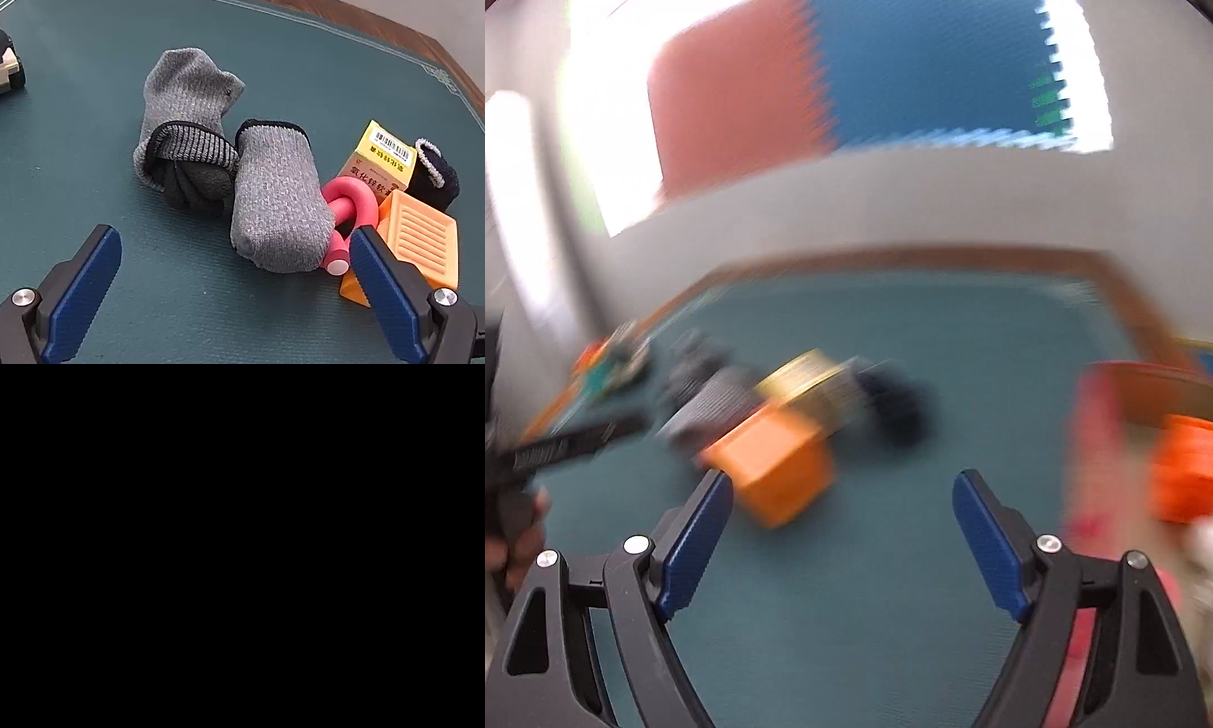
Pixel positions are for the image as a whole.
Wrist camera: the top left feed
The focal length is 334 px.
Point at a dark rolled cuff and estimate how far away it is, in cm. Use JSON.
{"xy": [438, 176], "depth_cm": 21.4}
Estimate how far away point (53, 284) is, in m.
0.075
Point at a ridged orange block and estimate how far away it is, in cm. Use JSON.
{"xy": [424, 238], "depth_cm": 16.4}
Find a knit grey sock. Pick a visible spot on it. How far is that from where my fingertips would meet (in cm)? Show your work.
Where the fingertips would meet: pixel (233, 223), depth ≈ 13.1 cm
Knit grey sock: pixel (276, 200), depth ≈ 16.0 cm
Forward = object depth - fingertip depth = 16.0 - 13.1 = 2.9 cm
Right of the fingertips ≈ 2.1 cm
Down from the fingertips ≈ -0.4 cm
Straight-line distance = sqrt(forward^2 + right^2 + down^2) = sqrt(2.9^2 + 2.1^2 + (-0.4)^2) = 3.6 cm
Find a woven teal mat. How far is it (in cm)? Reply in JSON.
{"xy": [13, 216], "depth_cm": 16.4}
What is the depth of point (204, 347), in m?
0.145
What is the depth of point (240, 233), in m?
0.155
